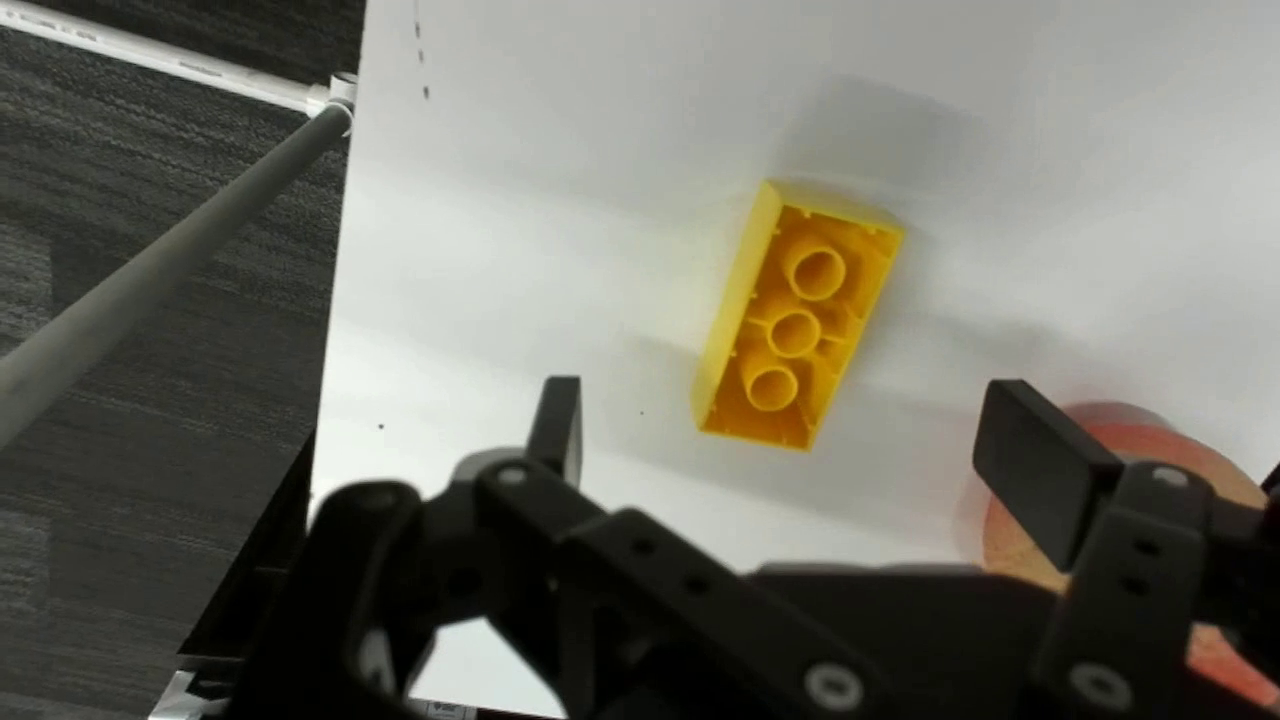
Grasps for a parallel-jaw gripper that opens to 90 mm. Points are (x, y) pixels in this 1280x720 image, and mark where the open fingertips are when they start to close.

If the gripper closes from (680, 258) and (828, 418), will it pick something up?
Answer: Yes

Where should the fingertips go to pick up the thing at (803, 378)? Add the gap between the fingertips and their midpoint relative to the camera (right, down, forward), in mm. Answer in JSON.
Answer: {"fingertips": [[683, 285], [877, 331]], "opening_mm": 56, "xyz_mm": [37, -15, 196]}

